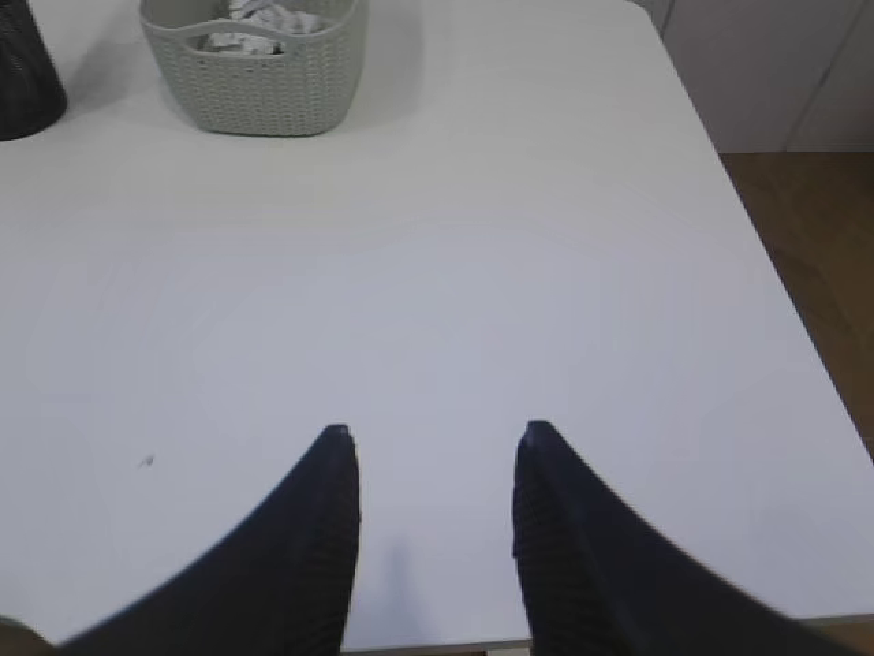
lateral correction for the basket at (295, 92): 9 cm to the left
viewer distance to the basket at (295, 92): 49 cm
